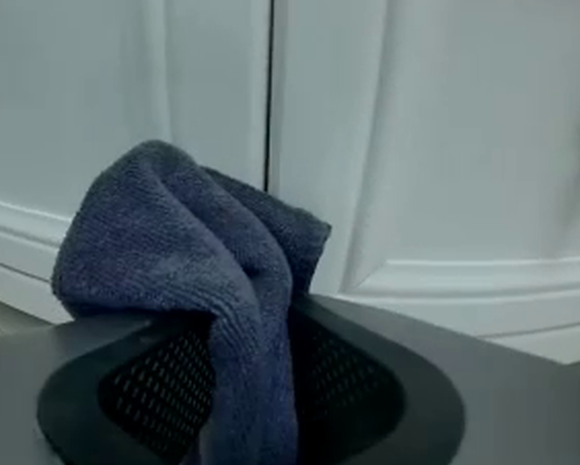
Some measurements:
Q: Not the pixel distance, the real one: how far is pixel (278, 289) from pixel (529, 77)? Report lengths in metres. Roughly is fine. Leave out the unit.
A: 0.26
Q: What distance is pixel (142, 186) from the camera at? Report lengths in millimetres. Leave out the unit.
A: 90
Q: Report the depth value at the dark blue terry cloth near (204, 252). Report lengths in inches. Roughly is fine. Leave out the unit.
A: 3
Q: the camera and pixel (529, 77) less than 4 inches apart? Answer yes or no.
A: No
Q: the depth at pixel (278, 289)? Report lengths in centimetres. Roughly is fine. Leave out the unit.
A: 10
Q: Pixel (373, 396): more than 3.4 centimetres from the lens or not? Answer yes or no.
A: Yes
